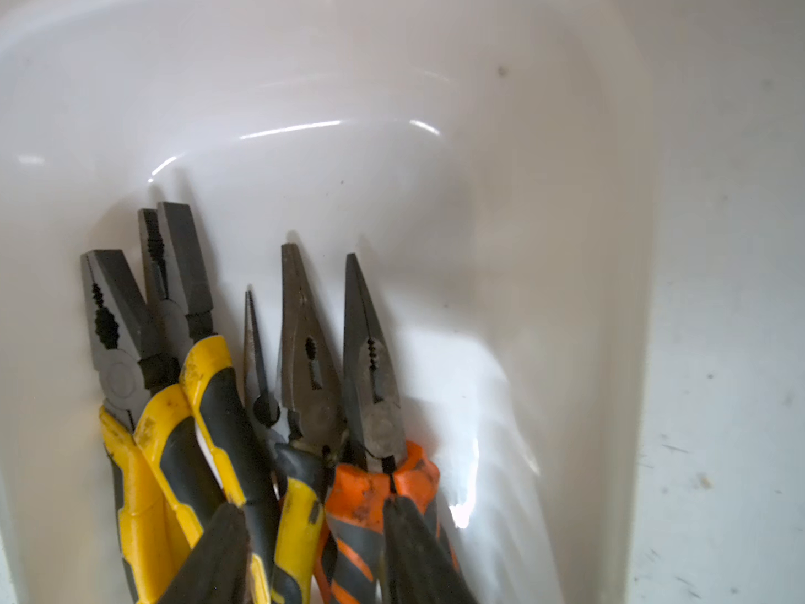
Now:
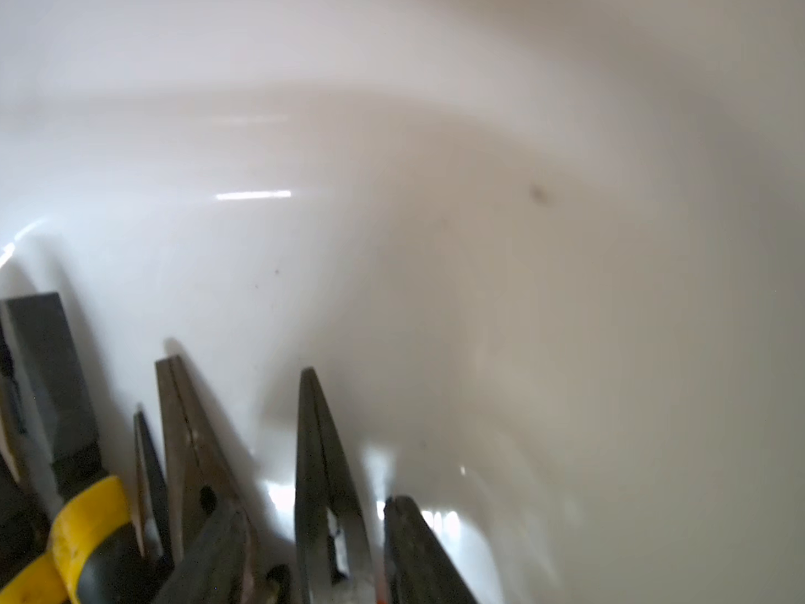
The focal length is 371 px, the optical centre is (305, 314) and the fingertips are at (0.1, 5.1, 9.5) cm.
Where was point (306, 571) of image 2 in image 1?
[357, 396]
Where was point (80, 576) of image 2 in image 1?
[203, 394]
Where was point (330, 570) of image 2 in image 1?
[372, 394]
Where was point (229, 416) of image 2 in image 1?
[323, 289]
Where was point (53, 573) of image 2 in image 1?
[183, 396]
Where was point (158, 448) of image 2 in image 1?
[262, 315]
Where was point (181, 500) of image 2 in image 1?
[293, 343]
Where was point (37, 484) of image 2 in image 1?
[171, 335]
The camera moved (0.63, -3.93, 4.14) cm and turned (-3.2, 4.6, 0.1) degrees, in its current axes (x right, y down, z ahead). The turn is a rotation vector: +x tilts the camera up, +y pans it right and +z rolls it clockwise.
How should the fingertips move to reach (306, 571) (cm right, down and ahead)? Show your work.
Same point in image 1: (357, 396)
Lens distortion: small
Corrected for the turn = (357, 396) rotated by (3.2, -4.6, -0.1) degrees = (327, 374)
Shift in y = 374 - 571 = -197 px
Pixels from centre = 374 - 314 = 60 px
Depth = (focal length * move down - pixels from centre * move ahead) / shift = (371 * (-3.93) - 60 * 4.14) / (-197) = (-1458.03 - 248.4) / (-197) = -1706.43 / (-197) = 8.7 cm
Right of the camera: about 0.0 cm
Down from the camera: about 5.6 cm
Offset = (right, down, depth) - fingertips = (0.0, 5.6, 8.7) - (0.1, 5.1, 9.5) = (-0.1, 0.5, -0.8) cm
Between the fingers? yes
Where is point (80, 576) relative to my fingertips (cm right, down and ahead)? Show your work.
Same point in image 1: (203, 394)
Lens distortion: small
Corrected for the turn = (203, 394) rotated by (3.2, -4.6, -0.1) degrees = (172, 375)
Shift in y = 375 - 576 = -201 px
Pixels from centre = 375 - 314 = 61 px
Depth = (focal length * move down - pixels from centre * move ahead) / shift = (371 * (-3.93) - 61 * 4.14) / (-201) = (-1458.03 - 252.54) / (-201) = -1710.57 / (-201) = 8.5 cm
Right of the camera: about -5.2 cm
Down from the camera: about 5.6 cm
Offset = (right, down, depth) - fingertips = (-5.2, 5.6, 8.5) - (0.1, 5.1, 9.5) = (-5.3, 0.5, -1.0) cm
Between the fingers? no
